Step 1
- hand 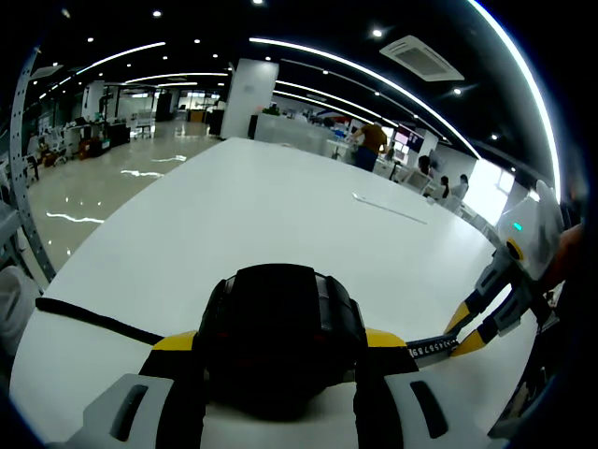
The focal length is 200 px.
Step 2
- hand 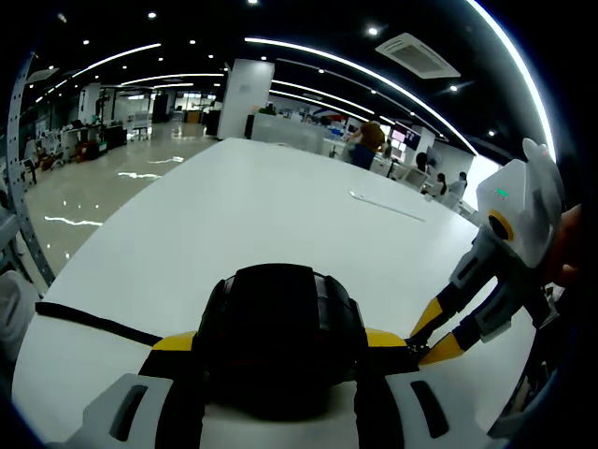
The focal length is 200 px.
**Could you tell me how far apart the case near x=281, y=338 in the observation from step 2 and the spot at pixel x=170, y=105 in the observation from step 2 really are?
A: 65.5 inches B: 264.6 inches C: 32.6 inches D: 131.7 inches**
B

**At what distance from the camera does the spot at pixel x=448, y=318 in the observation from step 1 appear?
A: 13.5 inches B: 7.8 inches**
B

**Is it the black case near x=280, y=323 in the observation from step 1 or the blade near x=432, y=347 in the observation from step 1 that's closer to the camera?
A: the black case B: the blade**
A

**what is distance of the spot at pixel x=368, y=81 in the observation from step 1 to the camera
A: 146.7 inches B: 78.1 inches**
A

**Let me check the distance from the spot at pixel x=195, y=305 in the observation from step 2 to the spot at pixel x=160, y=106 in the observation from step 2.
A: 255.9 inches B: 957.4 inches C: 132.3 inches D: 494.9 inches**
A

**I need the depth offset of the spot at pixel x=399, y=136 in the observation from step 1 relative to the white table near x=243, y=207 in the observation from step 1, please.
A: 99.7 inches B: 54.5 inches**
A

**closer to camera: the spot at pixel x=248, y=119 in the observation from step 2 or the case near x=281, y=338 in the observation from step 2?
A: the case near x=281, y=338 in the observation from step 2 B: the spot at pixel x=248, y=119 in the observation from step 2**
A

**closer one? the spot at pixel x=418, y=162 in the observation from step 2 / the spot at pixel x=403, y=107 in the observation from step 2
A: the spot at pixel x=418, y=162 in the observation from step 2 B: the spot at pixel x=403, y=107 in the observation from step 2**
A

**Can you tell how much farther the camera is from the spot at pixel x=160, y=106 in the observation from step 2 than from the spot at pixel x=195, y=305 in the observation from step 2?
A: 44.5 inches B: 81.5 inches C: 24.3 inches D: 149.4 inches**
D

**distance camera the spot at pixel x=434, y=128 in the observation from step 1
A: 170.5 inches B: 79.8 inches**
A

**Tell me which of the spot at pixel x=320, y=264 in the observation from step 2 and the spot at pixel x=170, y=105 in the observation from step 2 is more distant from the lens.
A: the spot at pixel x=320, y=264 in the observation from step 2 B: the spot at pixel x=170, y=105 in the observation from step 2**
B

